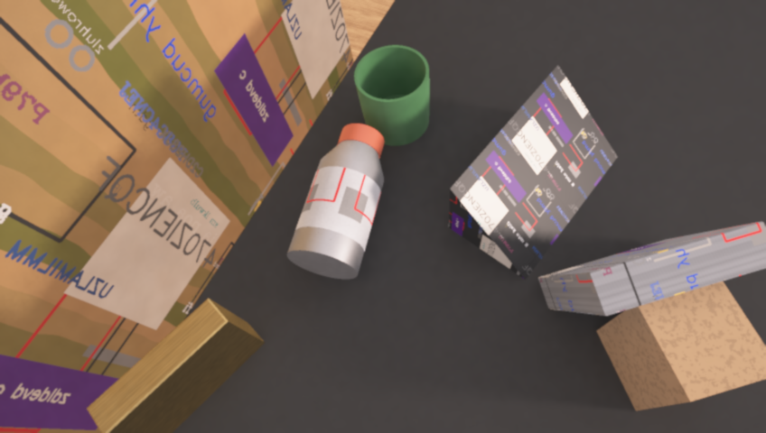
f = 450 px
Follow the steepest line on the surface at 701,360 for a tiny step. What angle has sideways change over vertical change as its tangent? Approx. 90°.
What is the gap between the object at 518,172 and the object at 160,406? Approx. 13.7 centimetres.
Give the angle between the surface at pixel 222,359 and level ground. Approx. 90°.
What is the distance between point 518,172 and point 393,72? Approx. 12.3 centimetres.
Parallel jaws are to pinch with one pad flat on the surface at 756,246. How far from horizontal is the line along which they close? Approx. 72°.
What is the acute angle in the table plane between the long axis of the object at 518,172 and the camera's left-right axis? Approx. 49°.
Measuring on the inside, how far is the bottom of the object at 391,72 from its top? Approx. 4.7 centimetres.
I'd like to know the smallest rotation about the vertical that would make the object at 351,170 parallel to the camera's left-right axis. Approx. 76°.
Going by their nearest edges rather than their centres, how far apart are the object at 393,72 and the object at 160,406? Approx. 15.5 centimetres.
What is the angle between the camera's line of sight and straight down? Approx. 27°.
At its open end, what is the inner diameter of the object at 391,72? Approx. 4.6 centimetres.
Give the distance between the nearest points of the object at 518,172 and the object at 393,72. Approx. 6.0 centimetres.
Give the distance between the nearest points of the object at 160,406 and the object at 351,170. Approx. 4.5 centimetres.
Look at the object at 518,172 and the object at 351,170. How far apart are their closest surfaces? Approx. 4.6 centimetres.
